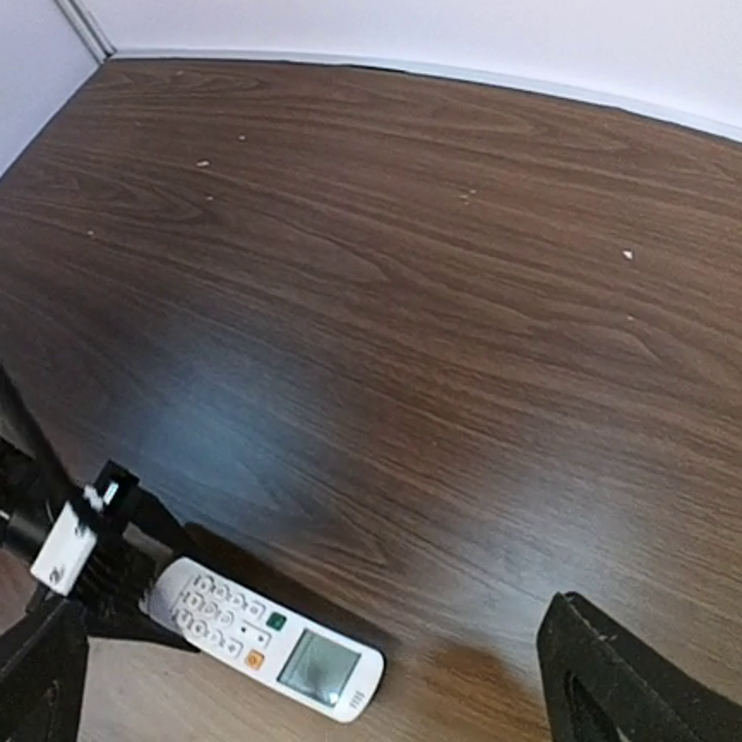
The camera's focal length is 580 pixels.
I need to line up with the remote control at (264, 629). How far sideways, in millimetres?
25 mm left
